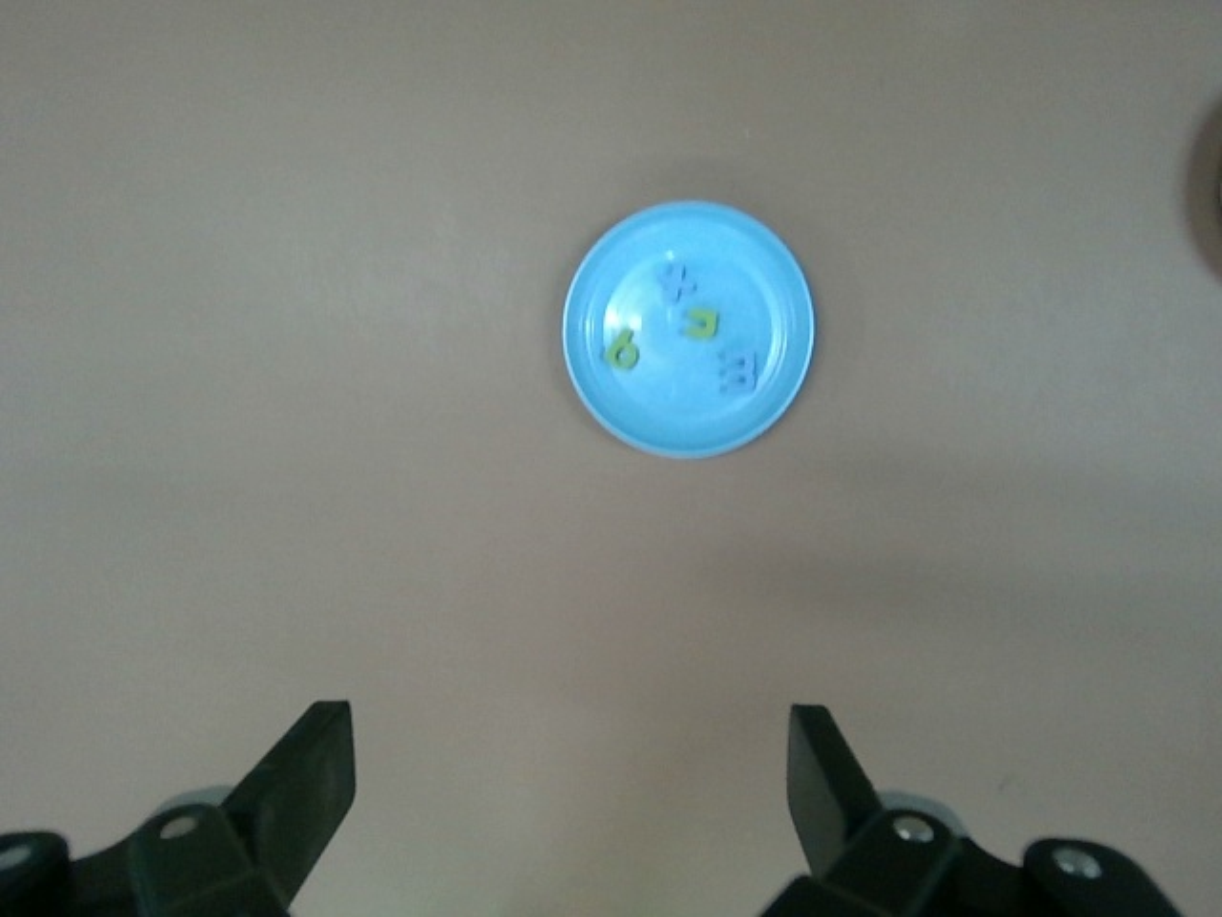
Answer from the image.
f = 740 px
**Question:** Let me know the depth of the blue plate @ [659, 394]. Give it in metres.
**Answer:** 0.618 m

**Question:** I need the width of the blue plate @ [659, 394]. Give it in metres.
**Answer:** 0.201 m

